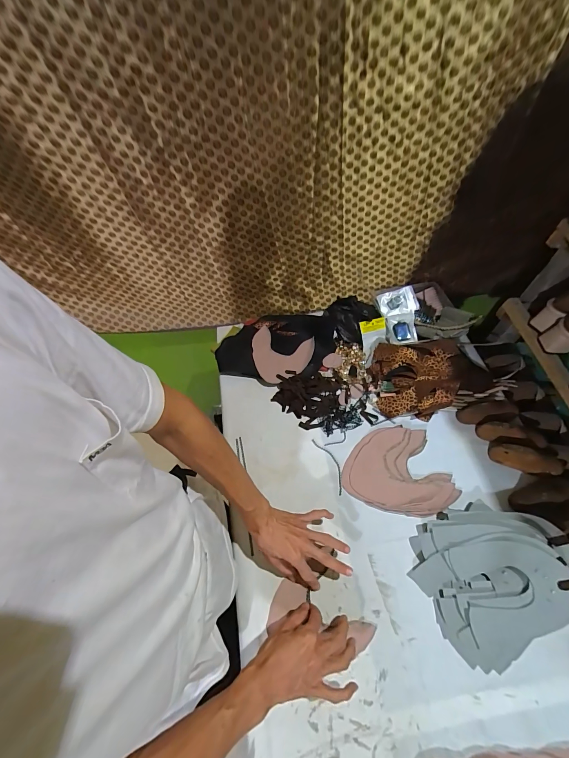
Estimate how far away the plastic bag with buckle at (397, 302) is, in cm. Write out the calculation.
Endpoints: (377, 306), (417, 298)
Physical span: about 11.1 cm
Span in the image = sqrt((417 - 377)^2 + (306 - 298)^2) = 41 px
Focal length: about 300 px
Depth = focal length * physical span / span in the image = 300 * 11.1 / 41 = 81.2 cm
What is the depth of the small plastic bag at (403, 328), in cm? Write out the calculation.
Endpoints: (401, 313), (405, 345)
Physical span: about 8.6 cm
Span in the image = sqrt((405 - 401)^2 + (345 - 313)^2) = 32 px
Depth = focal length * physical span / span in the image = 300 * 8.6 / 32 = 80.6 cm
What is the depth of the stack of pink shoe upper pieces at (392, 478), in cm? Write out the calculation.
Endpoints: (343, 489), (460, 490)
Physical span: about 25.2 cm
Span in the image = sqrt((460 - 343)^2 + (490 - 489)^2) = 117 px
Depth = focal length * physical span / span in the image = 300 * 25.2 / 117 = 64.6 cm
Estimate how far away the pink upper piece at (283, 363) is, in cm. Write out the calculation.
Endpoints: (251, 346), (314, 346)
Physical span: about 16.9 cm
Span in the image = 314 - 251 = 63 px
Depth = focal length * physical span / span in the image = 300 * 16.9 / 63 = 80.5 cm
